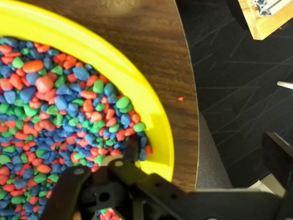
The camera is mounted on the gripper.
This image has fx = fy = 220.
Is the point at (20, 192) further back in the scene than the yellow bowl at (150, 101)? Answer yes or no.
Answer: yes
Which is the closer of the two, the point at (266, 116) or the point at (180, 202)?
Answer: the point at (180, 202)
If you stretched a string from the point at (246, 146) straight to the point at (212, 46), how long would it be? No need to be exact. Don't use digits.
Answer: seventy-eight centimetres
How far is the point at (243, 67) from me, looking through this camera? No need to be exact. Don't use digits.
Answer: one hundred thirty-three centimetres
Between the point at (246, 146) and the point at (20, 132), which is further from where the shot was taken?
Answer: the point at (246, 146)
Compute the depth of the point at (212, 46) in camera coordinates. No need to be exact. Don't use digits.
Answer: one hundred twenty-four centimetres
